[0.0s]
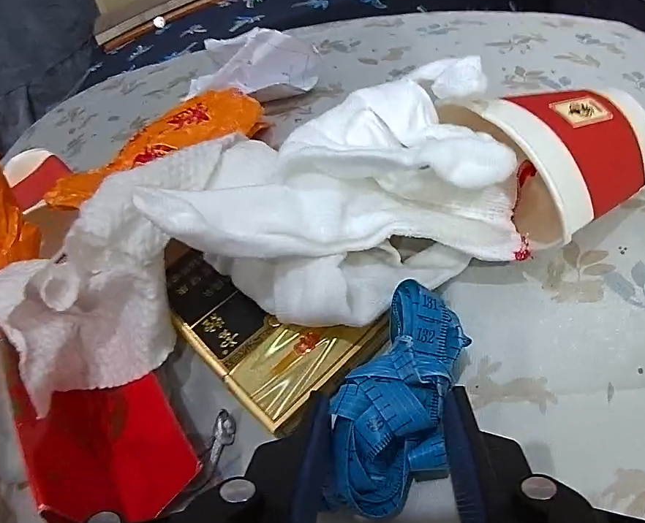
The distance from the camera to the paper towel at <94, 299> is 146 mm.
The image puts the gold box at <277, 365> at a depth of 141 mm.
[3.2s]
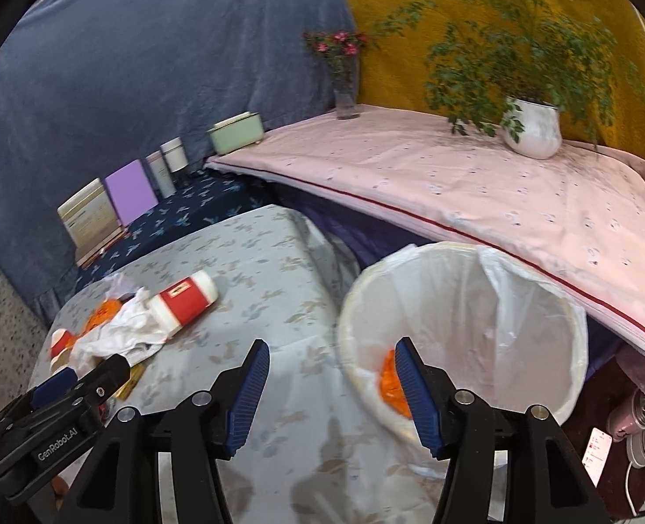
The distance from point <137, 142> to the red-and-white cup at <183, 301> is 905 mm.
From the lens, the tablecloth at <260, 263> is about 379 mm away.
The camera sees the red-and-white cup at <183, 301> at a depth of 292 mm.
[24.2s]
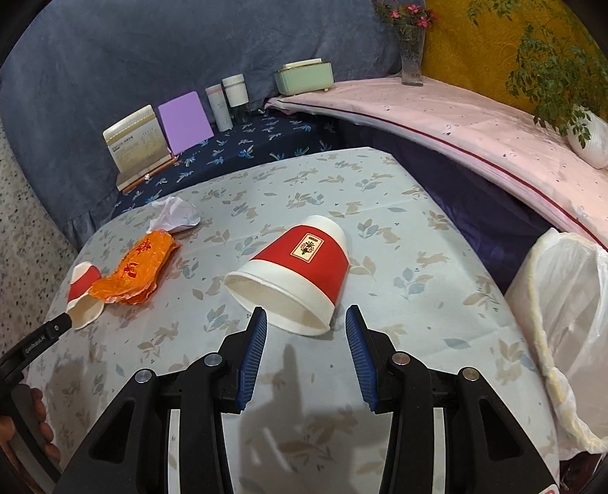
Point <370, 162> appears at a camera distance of 341 mm.
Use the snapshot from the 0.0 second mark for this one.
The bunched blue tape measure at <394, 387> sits 117 mm from the camera.
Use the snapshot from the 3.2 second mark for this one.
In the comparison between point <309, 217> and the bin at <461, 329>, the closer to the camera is the bin at <461, 329>.
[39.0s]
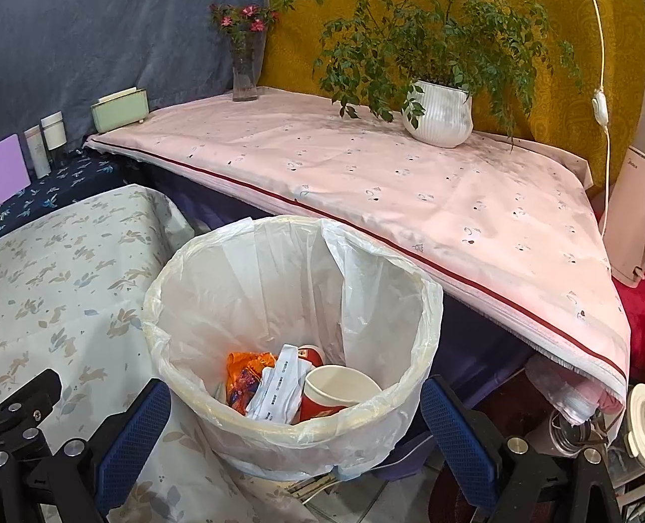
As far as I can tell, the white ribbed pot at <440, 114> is 548 mm from the camera.
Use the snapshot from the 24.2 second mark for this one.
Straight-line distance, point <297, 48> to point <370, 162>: 767 mm.
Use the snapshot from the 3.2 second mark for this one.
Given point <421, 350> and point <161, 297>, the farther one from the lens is point <421, 350>.
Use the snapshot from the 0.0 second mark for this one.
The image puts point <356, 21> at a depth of 364 mm.
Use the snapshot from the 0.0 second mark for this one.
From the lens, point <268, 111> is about 279 mm away.
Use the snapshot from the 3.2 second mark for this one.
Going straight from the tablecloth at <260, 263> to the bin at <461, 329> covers 312 mm.
